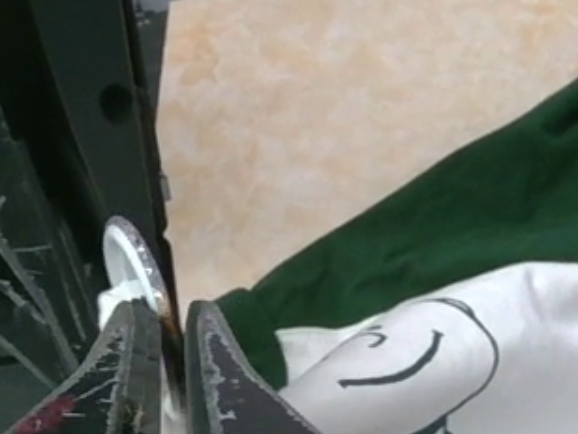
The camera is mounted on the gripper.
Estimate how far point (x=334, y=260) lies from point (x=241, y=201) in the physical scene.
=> 87 mm.
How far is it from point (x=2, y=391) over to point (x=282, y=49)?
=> 311 mm.
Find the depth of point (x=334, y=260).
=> 430 mm.
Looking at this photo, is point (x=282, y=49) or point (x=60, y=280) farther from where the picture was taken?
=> Point (x=282, y=49).
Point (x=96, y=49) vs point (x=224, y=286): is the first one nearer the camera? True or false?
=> True.
